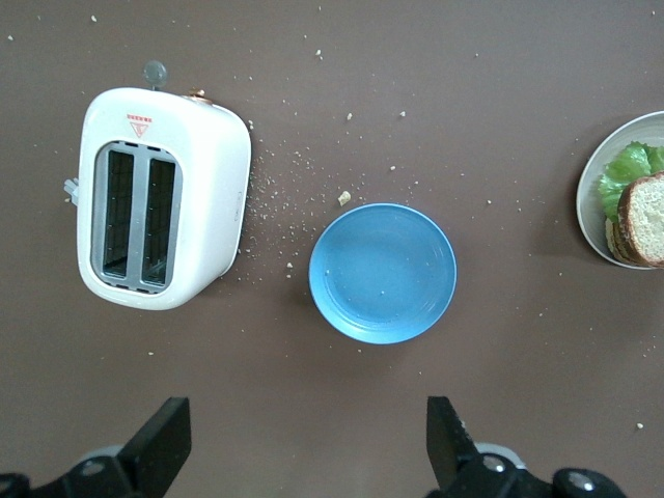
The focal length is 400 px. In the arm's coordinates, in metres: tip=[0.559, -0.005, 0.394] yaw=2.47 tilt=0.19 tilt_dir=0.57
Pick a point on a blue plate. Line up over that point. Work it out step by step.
Blue plate: at (384, 265)
Going straight down, the gripper lands at: (345, 224)
Error right in the image ~ 0.053 m
Error up in the image ~ -0.060 m
Image right, in the arm's axes = (cos(yaw), sin(yaw)) = (cos(2.47), sin(2.47)) = (-0.783, 0.622)
Image up, in the arm's axes = (-sin(yaw), cos(yaw)) = (-0.622, -0.783)
Move = error right * image right + error up * image up = 0.053 * (-0.783, 0.622) + (-0.060) * (-0.622, -0.783) = (-0.004, 0.080) m
Target = tip + move = (0.559, -0.005) + (-0.004, 0.080) = (0.555, 0.075) m
Length of the move = sqrt((-0.004)**2 + 0.080**2) = 0.080 m
Lined up before moving (within 0.02 m)? 0.080 >= 0.02, so no
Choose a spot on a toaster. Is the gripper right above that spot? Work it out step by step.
Toaster: at (158, 192)
Going straight down, the gripper lands at: (345, 224)
Error right in the image ~ -0.185 m
Error up in the image ~ 0.059 m
Image right, in the arm's axes = (cos(yaw), sin(yaw)) = (cos(2.47), sin(2.47)) = (-0.783, 0.622)
Image up, in the arm's axes = (-sin(yaw), cos(yaw)) = (-0.622, -0.783)
Move = error right * image right + error up * image up = -0.185 * (-0.783, 0.622) + 0.059 * (-0.622, -0.783) = (0.108, -0.161) m
Target = tip + move = (0.559, -0.005) + (0.108, -0.161) = (0.667, -0.166) m
Length of the move = sqrt(0.108**2 + (-0.161)**2) = 0.194 m
Lined up (within 0.02 m)? 0.194 >= 0.02, so no
